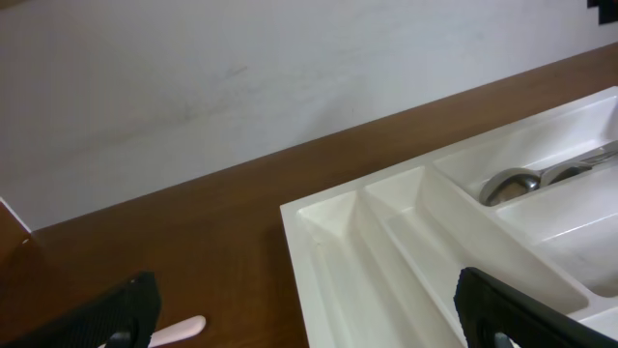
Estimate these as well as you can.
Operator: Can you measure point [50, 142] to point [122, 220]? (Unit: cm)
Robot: About 18.8 cm
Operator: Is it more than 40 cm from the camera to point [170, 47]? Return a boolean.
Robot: True
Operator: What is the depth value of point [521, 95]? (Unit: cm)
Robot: About 53.7 cm
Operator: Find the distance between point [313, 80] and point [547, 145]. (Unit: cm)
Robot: About 36.8 cm
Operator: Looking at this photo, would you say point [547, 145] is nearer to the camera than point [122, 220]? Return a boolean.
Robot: True
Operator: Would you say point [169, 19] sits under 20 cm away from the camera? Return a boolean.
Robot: False
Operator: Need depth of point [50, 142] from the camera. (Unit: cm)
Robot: About 55.1 cm
